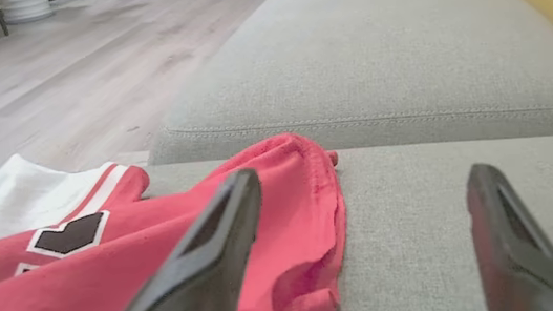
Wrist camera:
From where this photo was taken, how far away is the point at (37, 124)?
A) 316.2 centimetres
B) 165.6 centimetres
B

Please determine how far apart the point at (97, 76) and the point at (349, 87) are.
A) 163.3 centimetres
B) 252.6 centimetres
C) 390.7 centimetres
A

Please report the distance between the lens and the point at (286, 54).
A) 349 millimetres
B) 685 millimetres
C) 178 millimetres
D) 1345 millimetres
B

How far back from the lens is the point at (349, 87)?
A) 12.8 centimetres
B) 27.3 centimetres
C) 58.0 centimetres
C

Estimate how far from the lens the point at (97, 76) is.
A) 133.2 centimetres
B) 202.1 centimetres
B

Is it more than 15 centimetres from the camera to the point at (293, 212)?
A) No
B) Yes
B

